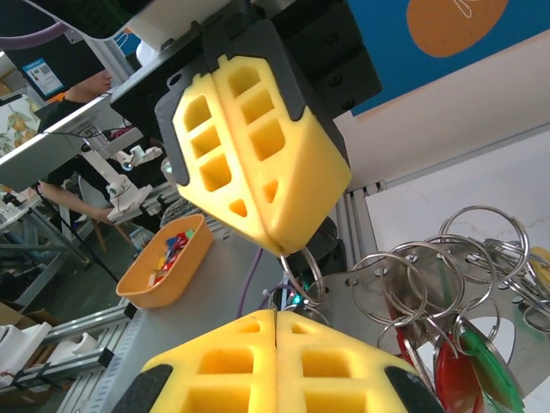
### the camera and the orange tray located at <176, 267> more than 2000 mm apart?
No

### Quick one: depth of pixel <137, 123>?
Approx. 145 mm

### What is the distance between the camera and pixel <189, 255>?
Approx. 738 mm

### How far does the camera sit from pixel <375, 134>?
Approx. 709 mm

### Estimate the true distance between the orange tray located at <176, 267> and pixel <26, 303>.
Approx. 2949 mm

